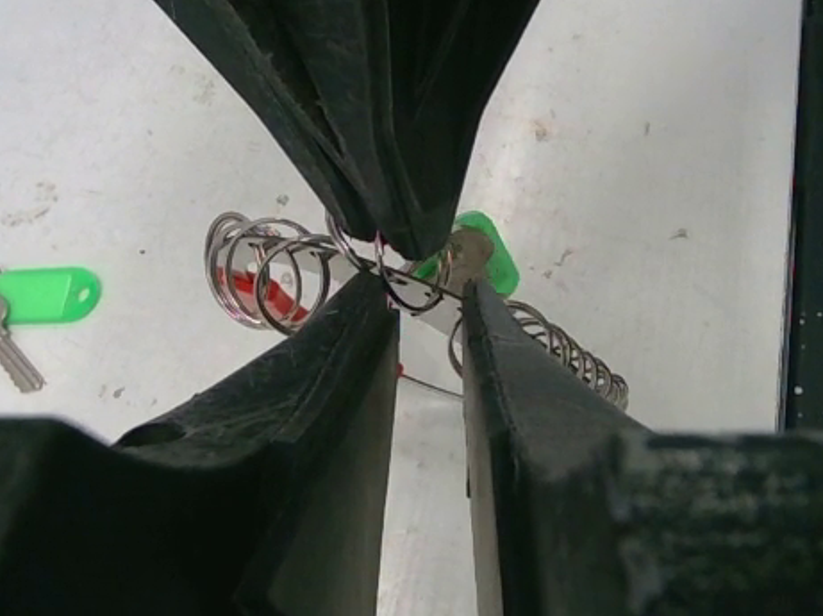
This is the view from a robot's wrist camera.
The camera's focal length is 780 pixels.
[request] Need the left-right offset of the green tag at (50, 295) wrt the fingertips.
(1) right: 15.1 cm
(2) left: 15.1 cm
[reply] (2) left: 15.1 cm
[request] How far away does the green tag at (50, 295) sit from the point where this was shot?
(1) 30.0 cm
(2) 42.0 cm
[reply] (1) 30.0 cm
